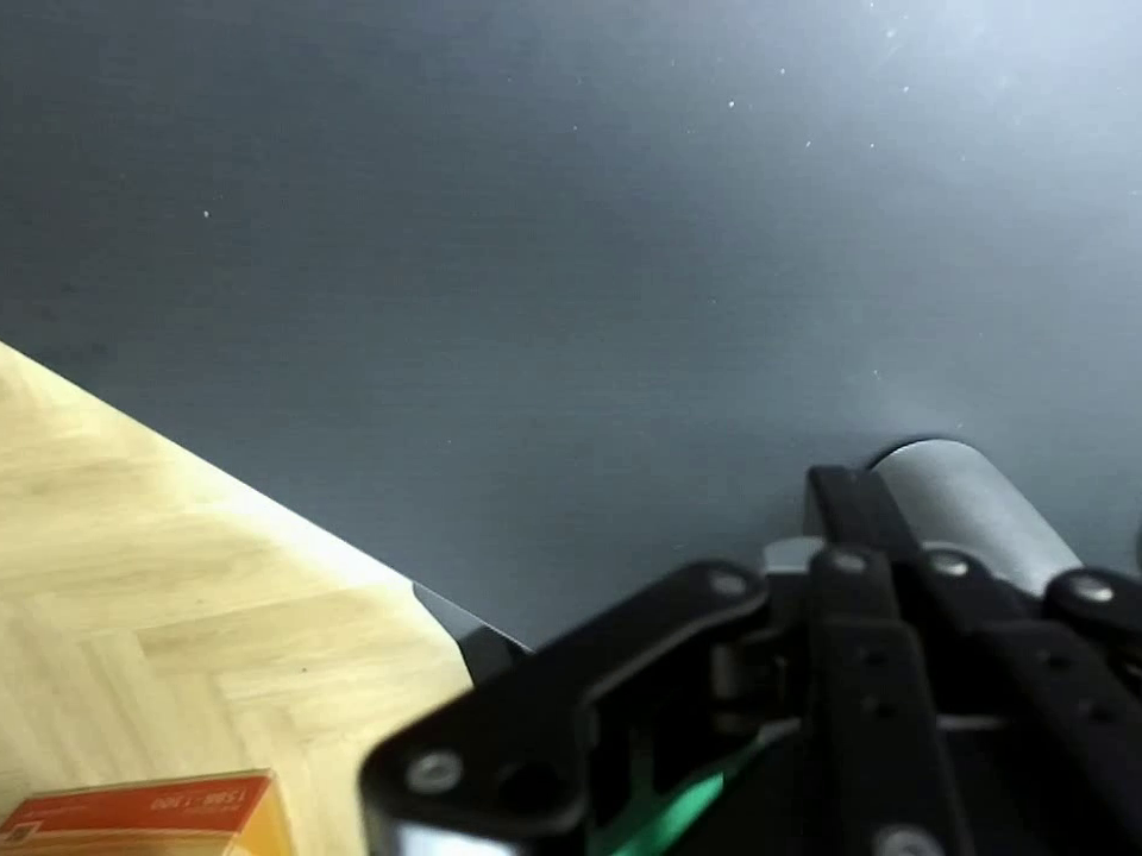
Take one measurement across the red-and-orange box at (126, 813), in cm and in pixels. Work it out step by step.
True size ~ 48.8 cm
Opposite edges: (11, 813), (284, 813)
Apparent size = 284 - 11 = 273 px
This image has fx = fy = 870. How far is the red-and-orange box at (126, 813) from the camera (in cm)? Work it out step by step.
Depth = focal length * true size / apparent size = 870 * 48.8 / 273 = 155.5 cm
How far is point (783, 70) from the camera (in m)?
0.452
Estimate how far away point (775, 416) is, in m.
0.515
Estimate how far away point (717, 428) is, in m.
0.515
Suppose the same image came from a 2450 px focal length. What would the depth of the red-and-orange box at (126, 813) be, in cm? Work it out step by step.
Depth = focal length * true size / apparent size = 2450 * 48.8 / 273 = 437.9 cm
